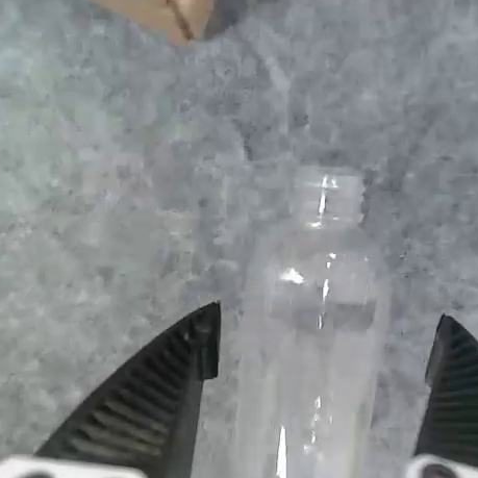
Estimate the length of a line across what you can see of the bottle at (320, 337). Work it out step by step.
Physical size ≈ 5.2 cm
Edge pixels: (241, 326), (382, 346)
Apparent size = √((382 − 241)² + (346 − 326)²) = 142 px
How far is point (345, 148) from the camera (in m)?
0.145
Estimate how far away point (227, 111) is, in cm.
13.8
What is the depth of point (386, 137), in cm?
14.5
